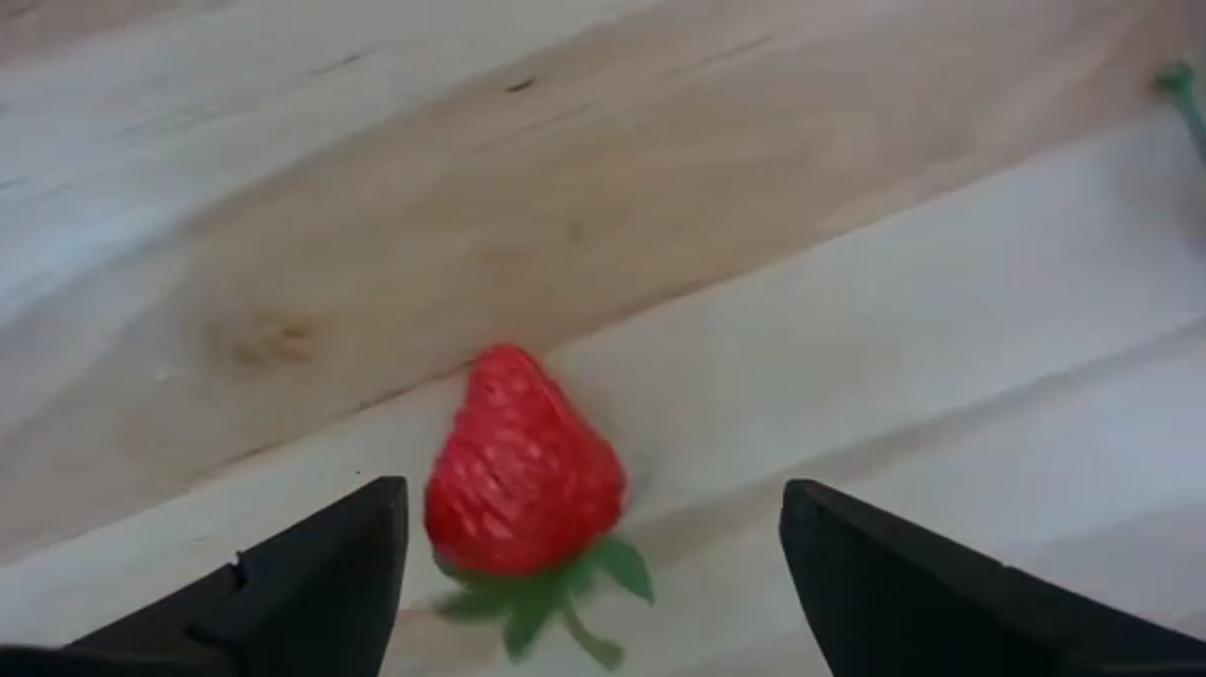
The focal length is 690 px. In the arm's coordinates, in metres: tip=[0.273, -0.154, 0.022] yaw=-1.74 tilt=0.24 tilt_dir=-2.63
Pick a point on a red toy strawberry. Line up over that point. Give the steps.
Red toy strawberry: at (519, 466)
Spot straight below the gripper: (593, 493)
Error right in the image: about -0.012 m
Error up in the image: about 0.006 m
Image right, in the arm's axes = (cos(yaw), sin(yaw)) = (cos(-1.74), sin(-1.74)) = (-0.168, -0.986)
Image up, in the arm's axes = (-sin(yaw), cos(yaw)) = (0.986, -0.168)
Move = error right * image right + error up * image up = -0.012 * (-0.168, -0.986) + 0.006 * (0.986, -0.168) = (0.008, 0.011) m
New position = tip + move = (0.273, -0.154) + (0.008, 0.011) = (0.281, -0.143) m
Length of the move = sqrt(0.008^2 + 0.011^2) = 0.014 m
Lined up before moving (within 0.02 m)? 0.014 < 0.02, so yes
